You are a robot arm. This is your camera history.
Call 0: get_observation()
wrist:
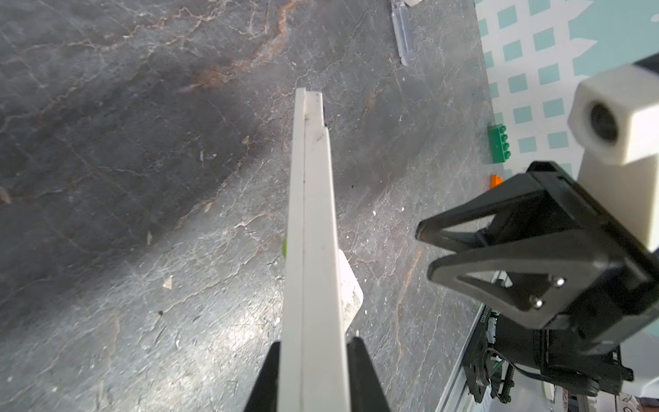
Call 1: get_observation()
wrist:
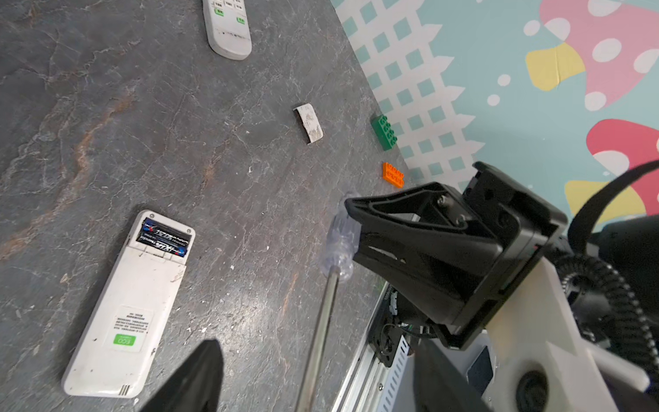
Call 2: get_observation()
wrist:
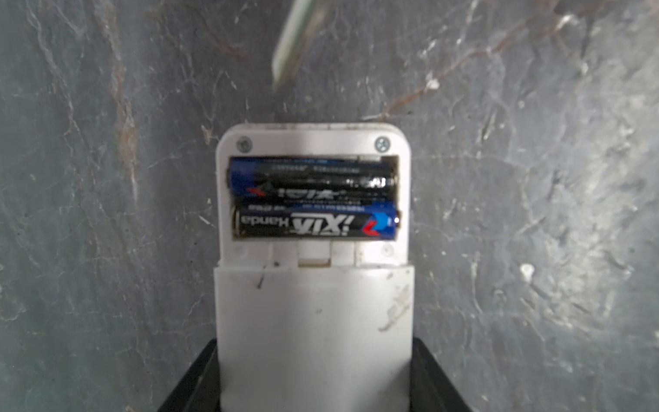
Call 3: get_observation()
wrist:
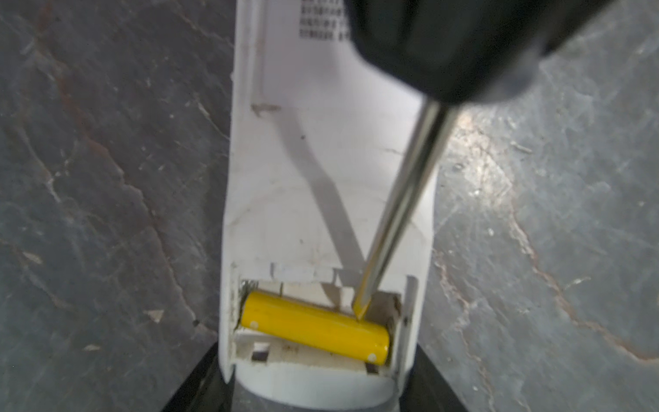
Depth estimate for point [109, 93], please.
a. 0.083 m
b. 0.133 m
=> a
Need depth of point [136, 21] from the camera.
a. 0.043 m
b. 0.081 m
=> b
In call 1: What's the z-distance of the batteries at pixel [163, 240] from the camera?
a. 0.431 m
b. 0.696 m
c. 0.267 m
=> c
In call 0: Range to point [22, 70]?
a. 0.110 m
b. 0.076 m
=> a
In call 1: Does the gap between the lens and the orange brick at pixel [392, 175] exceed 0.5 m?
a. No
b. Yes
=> b
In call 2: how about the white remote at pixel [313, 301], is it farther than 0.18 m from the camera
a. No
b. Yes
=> a
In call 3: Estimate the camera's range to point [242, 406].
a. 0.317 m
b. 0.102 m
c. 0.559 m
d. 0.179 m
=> b
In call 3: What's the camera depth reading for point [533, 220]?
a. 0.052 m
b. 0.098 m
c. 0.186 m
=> b
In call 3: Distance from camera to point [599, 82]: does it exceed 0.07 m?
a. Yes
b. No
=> a
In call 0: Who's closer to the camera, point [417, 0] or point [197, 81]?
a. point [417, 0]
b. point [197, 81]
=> b
